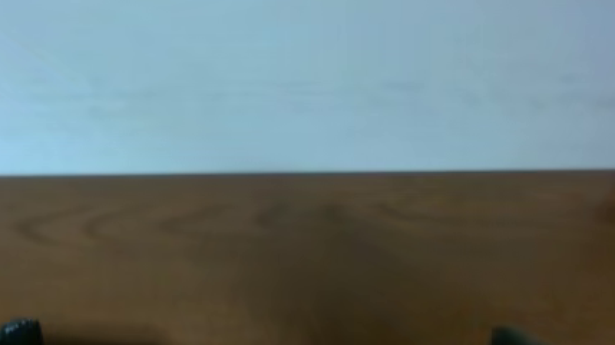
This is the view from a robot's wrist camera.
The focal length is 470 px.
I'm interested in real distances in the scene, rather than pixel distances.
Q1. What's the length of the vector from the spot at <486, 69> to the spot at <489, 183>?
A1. approximately 188 mm

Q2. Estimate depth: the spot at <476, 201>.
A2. approximately 696 mm

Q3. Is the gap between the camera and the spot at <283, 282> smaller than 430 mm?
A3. no

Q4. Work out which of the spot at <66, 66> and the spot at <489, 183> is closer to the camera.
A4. the spot at <66, 66>

